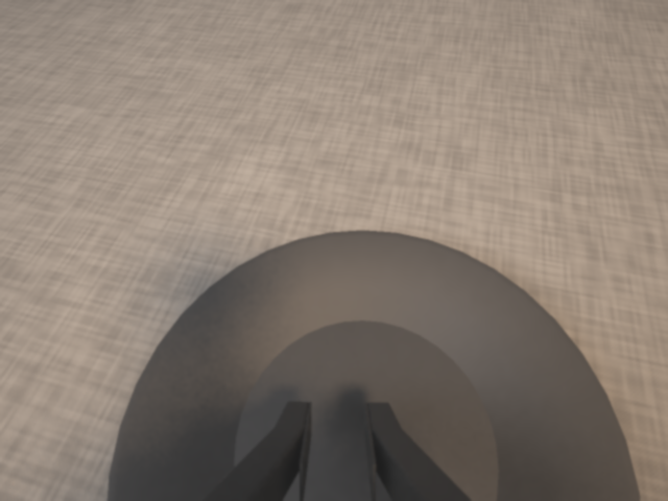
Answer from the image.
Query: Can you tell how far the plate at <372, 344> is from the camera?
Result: 17.3 cm
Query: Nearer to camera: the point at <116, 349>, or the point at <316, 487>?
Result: the point at <316, 487>
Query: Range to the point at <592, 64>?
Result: 28.4 cm
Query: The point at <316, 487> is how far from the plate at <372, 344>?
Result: 5.7 cm
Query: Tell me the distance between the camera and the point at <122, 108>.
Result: 27.6 cm
